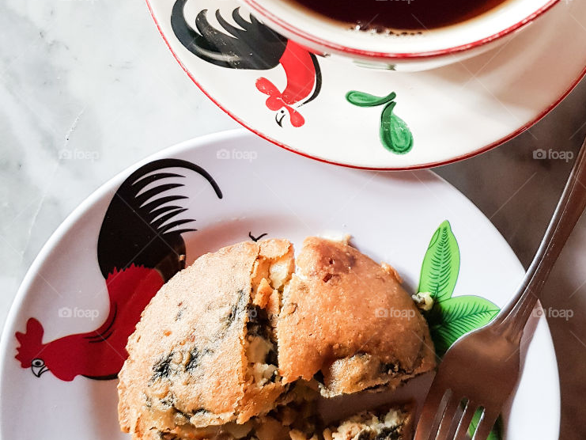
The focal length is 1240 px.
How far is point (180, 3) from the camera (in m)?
0.320
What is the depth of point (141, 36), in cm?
37.8
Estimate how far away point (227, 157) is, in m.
0.355
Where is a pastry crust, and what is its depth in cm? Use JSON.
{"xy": [267, 396], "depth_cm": 33.7}
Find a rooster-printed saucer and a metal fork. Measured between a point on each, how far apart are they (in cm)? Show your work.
Rooster-printed saucer: pixel (357, 91), depth: about 32.1 cm
Metal fork: pixel (500, 339), depth: about 34.8 cm
Gap across the image: about 7.9 cm
Depth gap = 34.8 - 32.1 = 2.7 cm
Total distance = sqrt(gap across the image^2 + depth gap^2) = sqrt(7.9^2 + 2.7^2) = 8.3 cm
